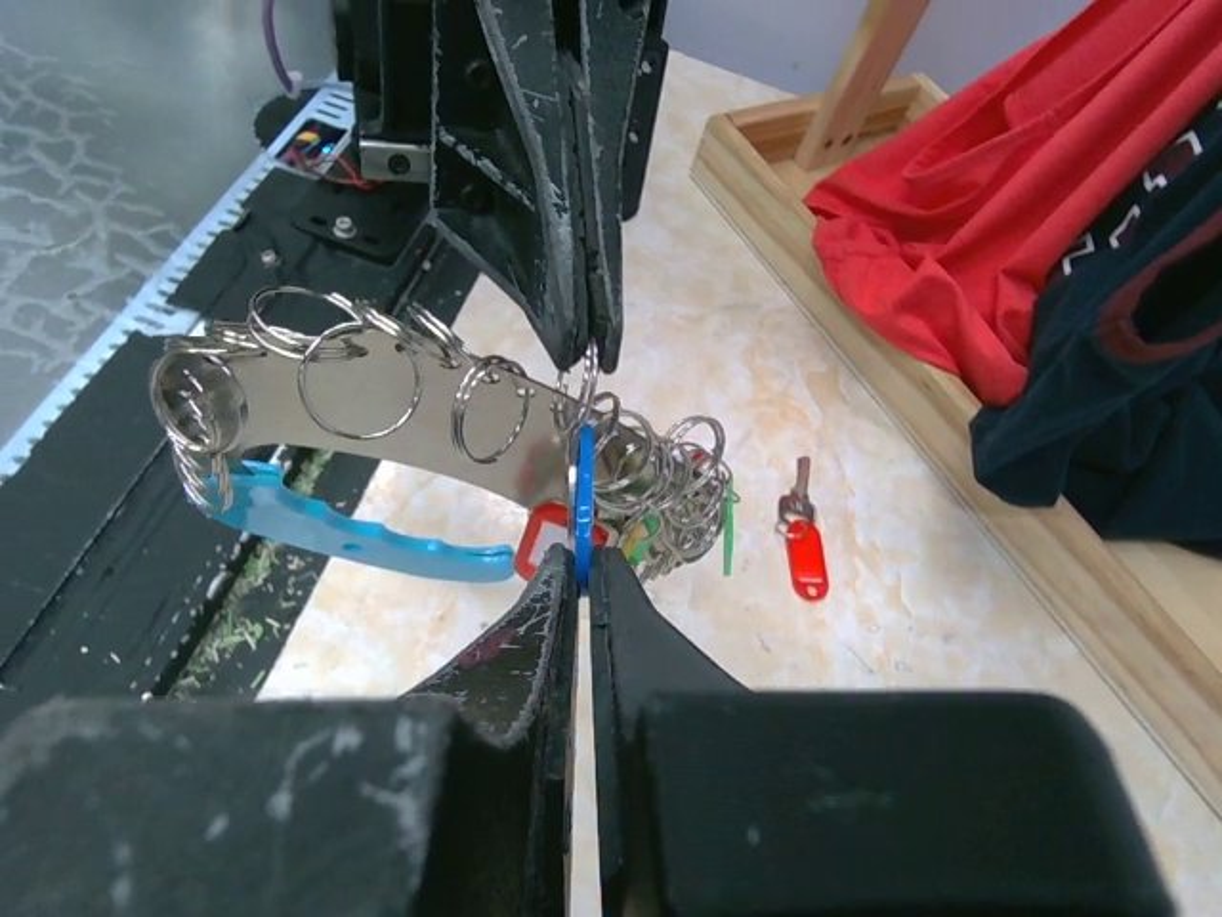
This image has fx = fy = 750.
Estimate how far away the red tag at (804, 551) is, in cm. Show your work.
Physical span ~ 4.8 cm
Opposite edges: (799, 519), (813, 600)
Apparent span = sqrt((813 - 799)**2 + (600 - 519)**2) = 82 px
Depth = focal length * physical span / apparent span = 750 * 4.8 / 82 = 43.9 cm
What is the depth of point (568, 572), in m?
0.13
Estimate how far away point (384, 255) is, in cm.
47.4
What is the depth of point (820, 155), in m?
0.61
